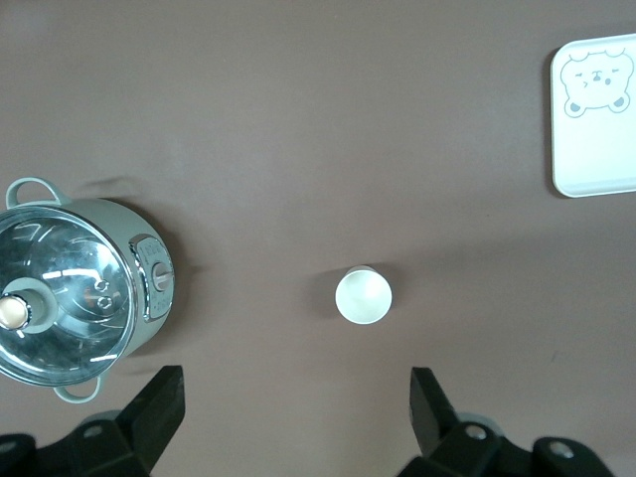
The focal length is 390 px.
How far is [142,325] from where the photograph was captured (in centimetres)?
52.2

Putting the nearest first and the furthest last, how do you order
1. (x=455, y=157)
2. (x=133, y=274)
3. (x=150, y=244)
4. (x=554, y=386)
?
(x=133, y=274) → (x=150, y=244) → (x=455, y=157) → (x=554, y=386)

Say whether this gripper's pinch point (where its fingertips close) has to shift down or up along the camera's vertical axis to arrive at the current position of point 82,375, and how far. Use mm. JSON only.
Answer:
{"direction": "down", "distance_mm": 121}

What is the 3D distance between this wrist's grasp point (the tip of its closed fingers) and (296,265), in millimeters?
453

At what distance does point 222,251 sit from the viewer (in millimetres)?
617

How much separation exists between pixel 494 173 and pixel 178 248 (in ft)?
1.666

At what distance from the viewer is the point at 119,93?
23.11 inches

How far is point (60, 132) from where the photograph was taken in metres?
0.598

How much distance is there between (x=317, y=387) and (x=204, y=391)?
7.59 inches

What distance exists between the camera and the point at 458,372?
2.066ft

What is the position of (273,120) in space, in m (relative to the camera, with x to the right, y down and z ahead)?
(-0.072, -0.185, 0.585)

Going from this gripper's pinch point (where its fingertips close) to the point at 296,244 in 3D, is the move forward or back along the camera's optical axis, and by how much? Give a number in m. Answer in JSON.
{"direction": "forward", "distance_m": 0.446}

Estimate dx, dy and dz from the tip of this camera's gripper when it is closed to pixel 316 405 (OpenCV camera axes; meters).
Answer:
(0.002, 0.213, 0.483)

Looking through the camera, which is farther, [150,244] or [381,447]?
[381,447]

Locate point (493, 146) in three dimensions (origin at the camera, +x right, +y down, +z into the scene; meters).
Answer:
(0.260, -0.145, 0.578)

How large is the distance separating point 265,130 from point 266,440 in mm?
517

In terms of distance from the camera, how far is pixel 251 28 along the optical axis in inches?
22.31

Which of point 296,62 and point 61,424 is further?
point 61,424

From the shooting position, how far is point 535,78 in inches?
22.12

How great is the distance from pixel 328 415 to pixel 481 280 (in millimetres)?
338

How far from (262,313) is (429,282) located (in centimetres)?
27.3

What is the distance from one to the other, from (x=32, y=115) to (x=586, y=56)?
0.839 meters

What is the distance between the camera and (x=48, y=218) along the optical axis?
20.14 inches

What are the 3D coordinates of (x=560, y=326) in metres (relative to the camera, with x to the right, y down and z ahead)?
(0.385, 0.134, 0.613)

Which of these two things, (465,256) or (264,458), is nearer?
(465,256)

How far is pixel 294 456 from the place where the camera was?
66.2 centimetres

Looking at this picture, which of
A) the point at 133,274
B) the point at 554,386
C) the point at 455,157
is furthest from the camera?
the point at 554,386
